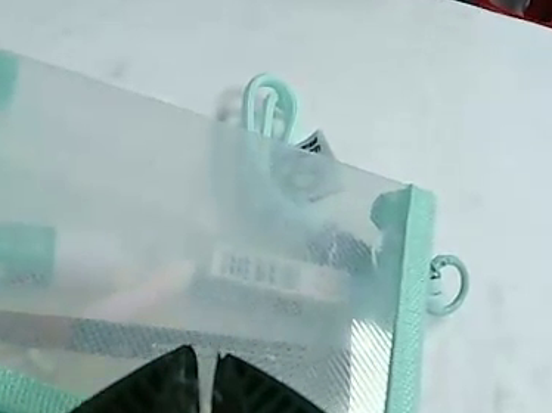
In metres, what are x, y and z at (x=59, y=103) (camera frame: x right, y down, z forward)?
(-0.089, -0.042, 0.274)

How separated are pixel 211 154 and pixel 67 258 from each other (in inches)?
3.15

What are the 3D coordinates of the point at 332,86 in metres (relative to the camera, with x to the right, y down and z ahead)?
(0.028, -0.059, 0.335)

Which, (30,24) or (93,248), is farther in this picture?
(30,24)

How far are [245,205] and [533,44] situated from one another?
0.236m

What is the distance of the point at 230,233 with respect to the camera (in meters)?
0.252

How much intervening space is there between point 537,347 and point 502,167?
0.324 ft

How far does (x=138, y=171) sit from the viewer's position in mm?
261

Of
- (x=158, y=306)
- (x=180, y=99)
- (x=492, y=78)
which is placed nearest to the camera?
(x=158, y=306)

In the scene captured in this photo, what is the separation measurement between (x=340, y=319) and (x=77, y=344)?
0.091 m

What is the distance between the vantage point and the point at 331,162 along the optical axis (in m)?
0.291

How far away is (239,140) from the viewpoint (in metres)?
0.287

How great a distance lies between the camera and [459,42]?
390 mm

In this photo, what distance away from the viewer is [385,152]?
31.2cm

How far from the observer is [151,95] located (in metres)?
0.295

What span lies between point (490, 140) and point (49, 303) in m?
0.227

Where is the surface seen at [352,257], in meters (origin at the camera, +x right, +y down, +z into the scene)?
(0.029, 0.020, 0.258)

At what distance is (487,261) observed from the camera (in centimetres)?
28.3

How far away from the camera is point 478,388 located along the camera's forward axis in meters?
0.240

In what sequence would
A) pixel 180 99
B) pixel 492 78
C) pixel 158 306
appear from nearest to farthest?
pixel 158 306
pixel 180 99
pixel 492 78

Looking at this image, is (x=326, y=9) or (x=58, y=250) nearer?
(x=58, y=250)

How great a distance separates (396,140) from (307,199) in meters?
0.069

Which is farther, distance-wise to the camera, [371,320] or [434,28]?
[434,28]
